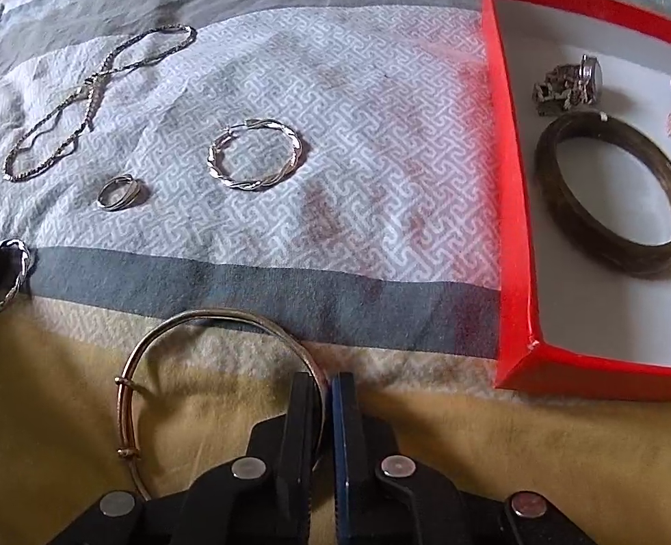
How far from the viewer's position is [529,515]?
6.2 cm

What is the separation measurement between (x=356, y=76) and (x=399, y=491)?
0.177m

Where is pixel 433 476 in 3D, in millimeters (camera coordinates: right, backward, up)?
(19, -74, -40)

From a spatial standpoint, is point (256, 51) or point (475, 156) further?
point (256, 51)

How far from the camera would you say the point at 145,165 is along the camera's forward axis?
168 mm

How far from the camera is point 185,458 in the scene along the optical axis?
10.9 centimetres

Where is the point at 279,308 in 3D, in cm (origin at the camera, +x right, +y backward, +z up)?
(-1.8, -13.2, -1.1)

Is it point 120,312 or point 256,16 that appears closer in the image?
point 120,312

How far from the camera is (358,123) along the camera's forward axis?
168 mm

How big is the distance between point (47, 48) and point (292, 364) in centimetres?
35.4

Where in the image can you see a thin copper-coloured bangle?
[208,314]

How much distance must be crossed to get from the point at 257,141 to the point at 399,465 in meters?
0.139

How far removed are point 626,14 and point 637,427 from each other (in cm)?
21.4

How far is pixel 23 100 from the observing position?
0.221 meters

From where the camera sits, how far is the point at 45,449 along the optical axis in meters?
0.107

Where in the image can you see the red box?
(511,220)

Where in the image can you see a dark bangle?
(613,192)

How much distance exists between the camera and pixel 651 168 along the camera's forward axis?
0.146 metres

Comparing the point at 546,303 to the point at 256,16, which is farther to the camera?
the point at 256,16

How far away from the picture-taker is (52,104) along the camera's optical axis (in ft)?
0.685
